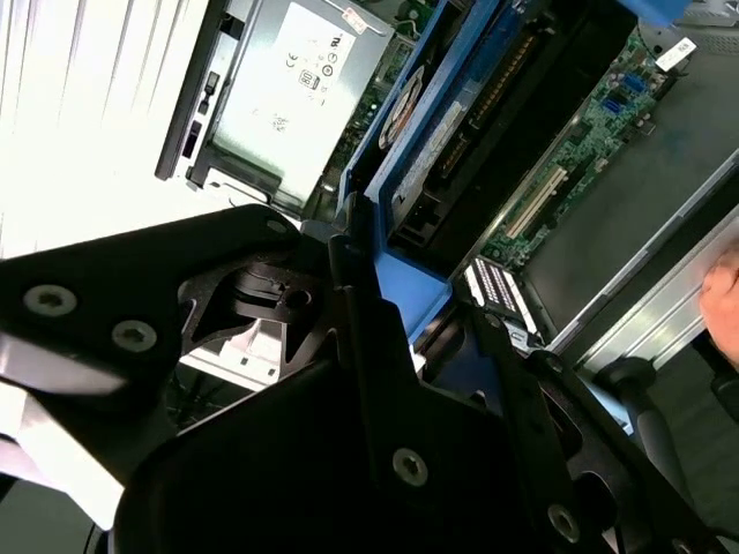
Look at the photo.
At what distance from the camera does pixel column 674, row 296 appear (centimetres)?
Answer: about 55.2 cm
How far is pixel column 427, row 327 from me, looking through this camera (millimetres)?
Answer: about 139 mm
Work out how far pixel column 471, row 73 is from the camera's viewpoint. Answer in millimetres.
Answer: about 126 mm
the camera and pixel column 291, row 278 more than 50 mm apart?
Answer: yes
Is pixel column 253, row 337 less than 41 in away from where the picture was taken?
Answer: yes
